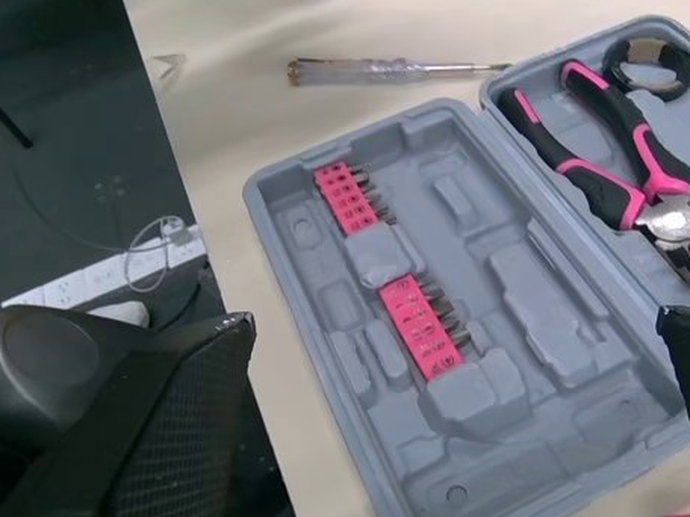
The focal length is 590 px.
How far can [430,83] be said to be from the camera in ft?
1.114

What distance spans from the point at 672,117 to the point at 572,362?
143 mm

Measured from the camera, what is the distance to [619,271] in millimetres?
227

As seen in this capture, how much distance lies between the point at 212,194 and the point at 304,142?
5.7 centimetres

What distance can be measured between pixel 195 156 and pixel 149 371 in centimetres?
28.2

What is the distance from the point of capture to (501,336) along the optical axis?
228 millimetres

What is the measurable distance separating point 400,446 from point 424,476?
1.4 cm

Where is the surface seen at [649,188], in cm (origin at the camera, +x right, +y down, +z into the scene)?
(13.2, -3.1, 24.6)

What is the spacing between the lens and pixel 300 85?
1.178ft

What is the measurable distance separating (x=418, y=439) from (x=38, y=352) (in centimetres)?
24.0

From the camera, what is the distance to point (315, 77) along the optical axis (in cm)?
36.1

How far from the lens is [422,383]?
22.4cm

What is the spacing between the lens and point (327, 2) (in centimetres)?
40.6

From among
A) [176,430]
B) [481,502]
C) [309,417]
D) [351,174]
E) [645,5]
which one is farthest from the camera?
[645,5]

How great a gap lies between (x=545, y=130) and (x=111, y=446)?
0.851 feet

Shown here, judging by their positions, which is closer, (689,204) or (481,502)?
(481,502)

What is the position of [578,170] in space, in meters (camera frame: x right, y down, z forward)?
(0.106, -0.040, 0.260)

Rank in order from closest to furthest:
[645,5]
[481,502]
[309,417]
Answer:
[481,502], [309,417], [645,5]

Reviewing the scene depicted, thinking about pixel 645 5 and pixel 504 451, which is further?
pixel 645 5

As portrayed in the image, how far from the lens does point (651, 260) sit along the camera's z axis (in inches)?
9.01

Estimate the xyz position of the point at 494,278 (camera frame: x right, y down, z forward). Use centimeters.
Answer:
(6.2, 0.8, 24.2)

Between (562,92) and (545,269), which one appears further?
(562,92)

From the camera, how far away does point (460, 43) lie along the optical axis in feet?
1.165
